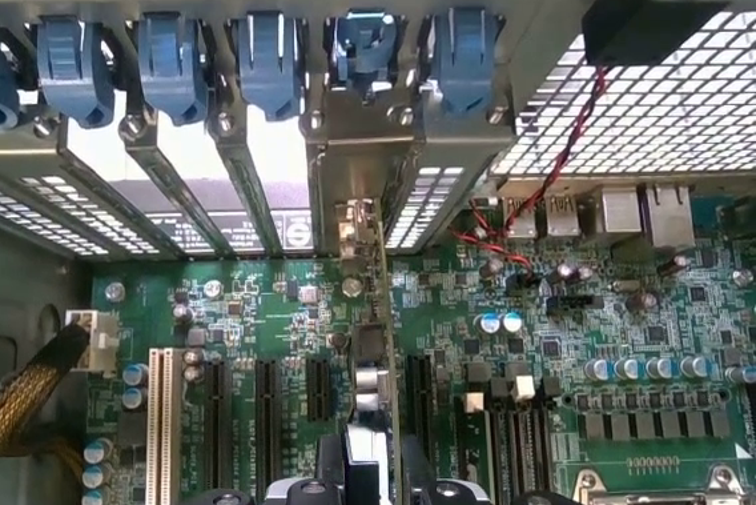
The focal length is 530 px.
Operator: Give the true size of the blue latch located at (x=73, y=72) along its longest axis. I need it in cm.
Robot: 1.9 centimetres
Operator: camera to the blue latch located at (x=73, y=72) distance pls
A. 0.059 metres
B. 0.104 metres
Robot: B
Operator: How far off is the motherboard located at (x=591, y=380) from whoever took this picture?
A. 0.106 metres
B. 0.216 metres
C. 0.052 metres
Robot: B
